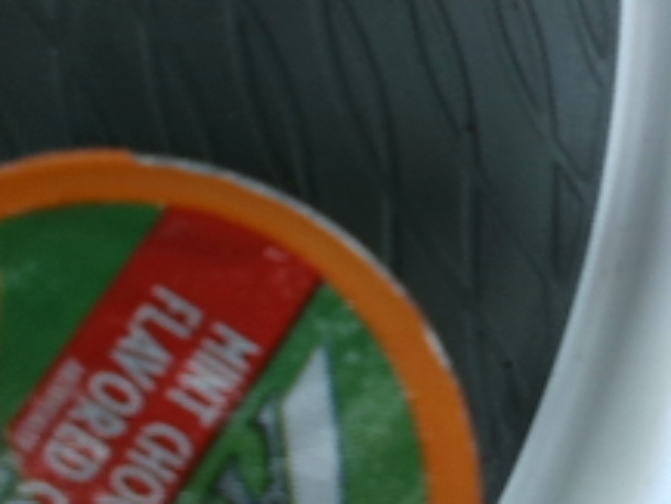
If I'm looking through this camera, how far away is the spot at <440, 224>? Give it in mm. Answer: 111 mm.
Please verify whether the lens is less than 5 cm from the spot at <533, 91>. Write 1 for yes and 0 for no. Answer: 0
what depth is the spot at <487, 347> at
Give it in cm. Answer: 11.3 cm.
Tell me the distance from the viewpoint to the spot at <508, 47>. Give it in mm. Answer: 111 mm.
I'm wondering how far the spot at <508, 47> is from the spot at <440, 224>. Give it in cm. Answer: 2.2 cm.
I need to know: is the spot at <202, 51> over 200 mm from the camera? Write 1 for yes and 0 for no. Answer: 0
